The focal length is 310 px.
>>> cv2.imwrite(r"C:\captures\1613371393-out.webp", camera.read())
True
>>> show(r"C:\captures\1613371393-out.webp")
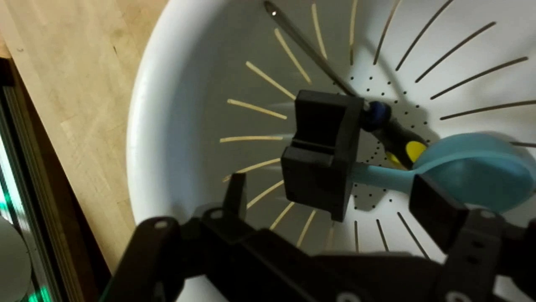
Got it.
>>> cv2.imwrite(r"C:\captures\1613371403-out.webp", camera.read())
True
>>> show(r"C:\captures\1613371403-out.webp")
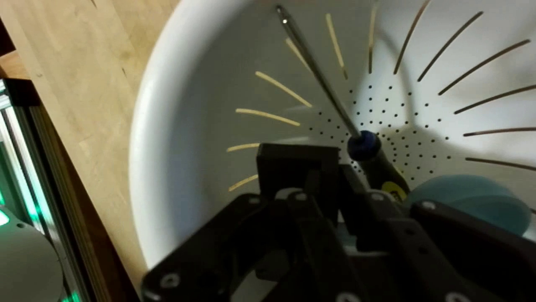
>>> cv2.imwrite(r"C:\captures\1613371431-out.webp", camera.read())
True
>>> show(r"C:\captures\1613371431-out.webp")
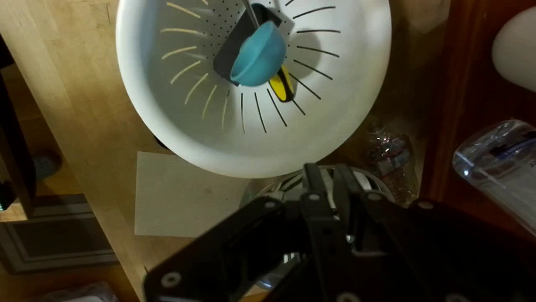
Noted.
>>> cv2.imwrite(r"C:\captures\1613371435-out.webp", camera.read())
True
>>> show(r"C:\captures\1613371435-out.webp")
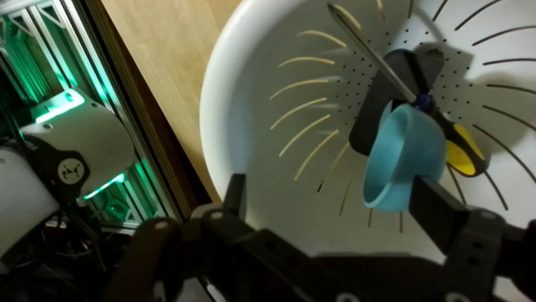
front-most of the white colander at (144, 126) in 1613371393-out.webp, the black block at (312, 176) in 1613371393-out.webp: the white colander
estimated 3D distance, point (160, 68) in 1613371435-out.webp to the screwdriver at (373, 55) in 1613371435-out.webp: 282 mm
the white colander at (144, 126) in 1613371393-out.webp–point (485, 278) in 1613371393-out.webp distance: 145 mm
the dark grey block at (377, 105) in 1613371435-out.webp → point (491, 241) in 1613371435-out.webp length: 192 mm
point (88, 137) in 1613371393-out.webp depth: 336 mm
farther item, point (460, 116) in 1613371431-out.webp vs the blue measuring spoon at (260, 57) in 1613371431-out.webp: point (460, 116) in 1613371431-out.webp
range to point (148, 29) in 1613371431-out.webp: 288 mm
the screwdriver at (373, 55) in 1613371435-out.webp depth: 219 mm
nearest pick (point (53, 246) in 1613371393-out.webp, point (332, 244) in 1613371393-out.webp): point (332, 244) in 1613371393-out.webp
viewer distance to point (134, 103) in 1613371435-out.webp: 523 mm
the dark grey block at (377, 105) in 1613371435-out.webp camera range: 271 mm
